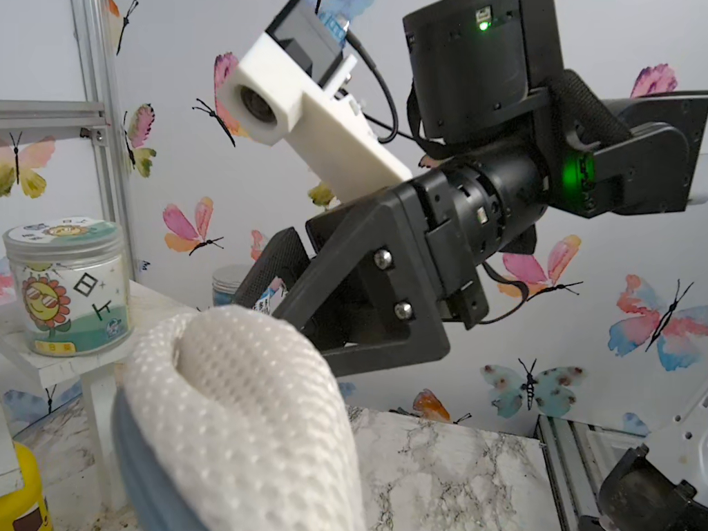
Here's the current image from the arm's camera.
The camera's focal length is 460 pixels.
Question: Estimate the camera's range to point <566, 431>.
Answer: 71.6 cm

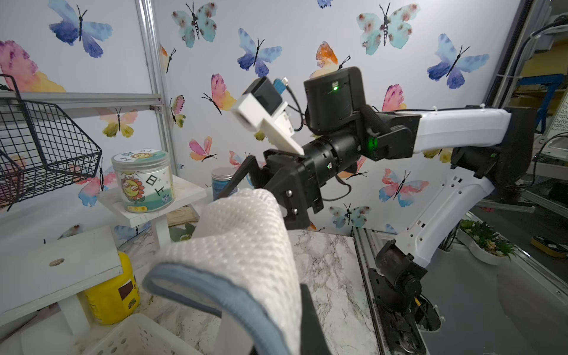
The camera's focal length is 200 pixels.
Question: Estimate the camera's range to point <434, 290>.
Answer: 54.1 cm

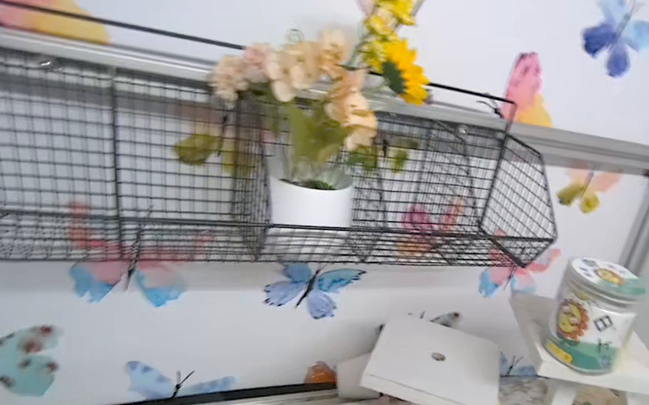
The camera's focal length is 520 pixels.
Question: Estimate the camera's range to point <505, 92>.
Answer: 69.3 cm

